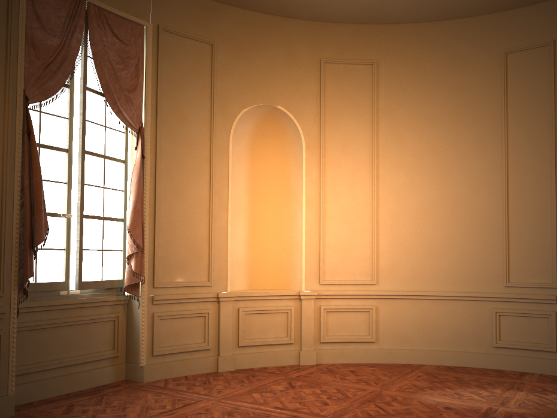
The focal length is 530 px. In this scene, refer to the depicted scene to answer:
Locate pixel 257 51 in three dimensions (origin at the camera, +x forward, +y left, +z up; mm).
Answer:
(6548, 244, 1893)

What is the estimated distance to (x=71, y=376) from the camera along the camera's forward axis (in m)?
5.10

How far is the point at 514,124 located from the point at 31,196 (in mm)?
5166

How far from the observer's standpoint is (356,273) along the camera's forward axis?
21.4 feet

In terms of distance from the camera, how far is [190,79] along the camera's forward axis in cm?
611

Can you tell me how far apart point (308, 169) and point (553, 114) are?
9.46 ft

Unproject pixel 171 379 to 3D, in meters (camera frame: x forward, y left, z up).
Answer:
(5.58, 1.12, -1.80)

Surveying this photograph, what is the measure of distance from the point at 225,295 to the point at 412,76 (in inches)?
140

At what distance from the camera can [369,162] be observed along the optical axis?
21.8 feet

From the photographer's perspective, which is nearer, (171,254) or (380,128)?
(171,254)

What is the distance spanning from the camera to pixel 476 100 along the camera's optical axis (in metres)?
6.39

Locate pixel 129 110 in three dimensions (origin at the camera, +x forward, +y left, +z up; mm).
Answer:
(5550, 1507, 993)

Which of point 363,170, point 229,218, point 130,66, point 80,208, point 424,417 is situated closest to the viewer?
point 424,417

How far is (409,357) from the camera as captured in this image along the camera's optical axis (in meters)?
6.32

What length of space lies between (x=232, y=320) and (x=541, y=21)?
497 cm

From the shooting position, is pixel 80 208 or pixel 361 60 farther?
pixel 361 60

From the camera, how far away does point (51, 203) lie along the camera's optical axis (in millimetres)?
5084

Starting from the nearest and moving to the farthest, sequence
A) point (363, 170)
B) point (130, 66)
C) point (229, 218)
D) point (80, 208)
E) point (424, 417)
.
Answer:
1. point (424, 417)
2. point (80, 208)
3. point (130, 66)
4. point (229, 218)
5. point (363, 170)

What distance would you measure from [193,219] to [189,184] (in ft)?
1.29

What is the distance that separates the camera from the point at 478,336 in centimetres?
612

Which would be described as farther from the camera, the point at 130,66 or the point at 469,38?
the point at 469,38

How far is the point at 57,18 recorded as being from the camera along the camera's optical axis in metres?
5.01

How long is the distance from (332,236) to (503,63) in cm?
291
